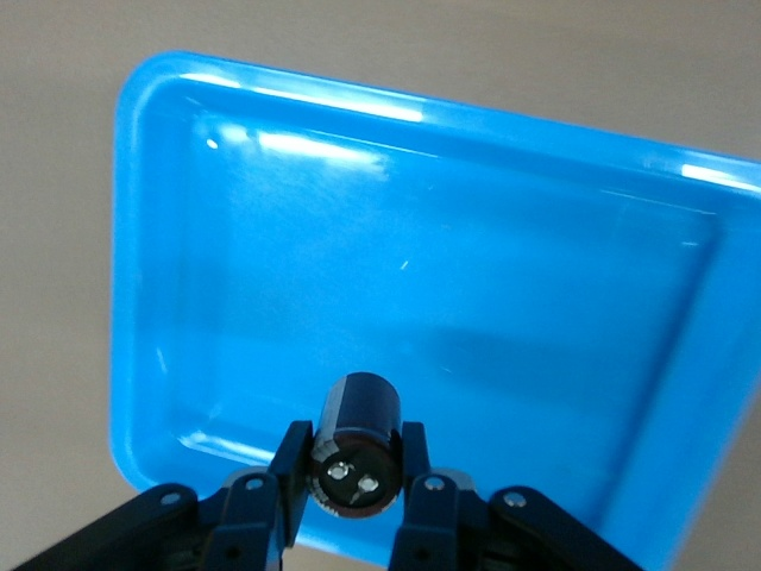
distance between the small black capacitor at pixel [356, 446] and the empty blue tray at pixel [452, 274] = 14 cm
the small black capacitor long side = 5 cm
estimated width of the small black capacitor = 3 cm
